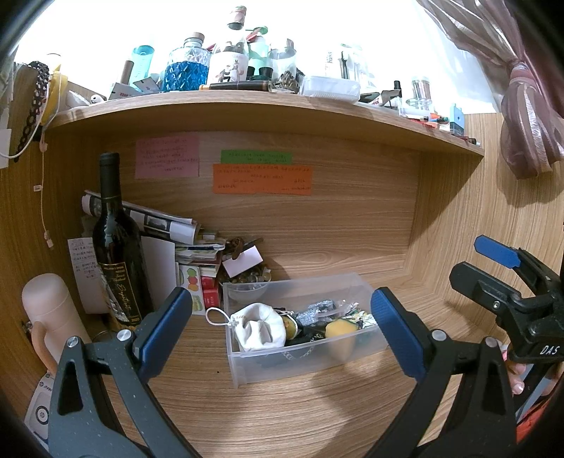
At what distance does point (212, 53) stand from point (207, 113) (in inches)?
3.60

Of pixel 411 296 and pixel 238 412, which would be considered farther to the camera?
pixel 411 296

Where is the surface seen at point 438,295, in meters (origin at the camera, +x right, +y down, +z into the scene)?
(0.399, 0.164, 0.427)

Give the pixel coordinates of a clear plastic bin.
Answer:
[302,356]

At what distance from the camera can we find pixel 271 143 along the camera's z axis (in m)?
0.417

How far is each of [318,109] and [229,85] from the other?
0.101 meters

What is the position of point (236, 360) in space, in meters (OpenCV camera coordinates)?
(-0.051, 0.147, 0.210)

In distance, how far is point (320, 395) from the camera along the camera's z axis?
223 millimetres

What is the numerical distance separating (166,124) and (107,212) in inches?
6.88

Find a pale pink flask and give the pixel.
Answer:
(53, 317)

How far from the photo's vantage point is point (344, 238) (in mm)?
514

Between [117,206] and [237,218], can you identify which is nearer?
[117,206]

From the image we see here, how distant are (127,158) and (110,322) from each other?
337mm

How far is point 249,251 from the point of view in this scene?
0.403m

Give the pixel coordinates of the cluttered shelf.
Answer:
(267, 102)

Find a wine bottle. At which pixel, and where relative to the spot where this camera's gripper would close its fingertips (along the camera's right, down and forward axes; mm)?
[117,254], offset (-197, -7, 75)

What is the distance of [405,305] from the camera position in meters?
0.416

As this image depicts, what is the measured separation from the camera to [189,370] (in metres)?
0.245

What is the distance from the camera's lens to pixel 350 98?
0.642 ft

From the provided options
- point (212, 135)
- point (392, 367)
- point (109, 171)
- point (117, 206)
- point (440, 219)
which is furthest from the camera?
point (440, 219)

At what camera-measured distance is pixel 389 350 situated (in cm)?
29.7
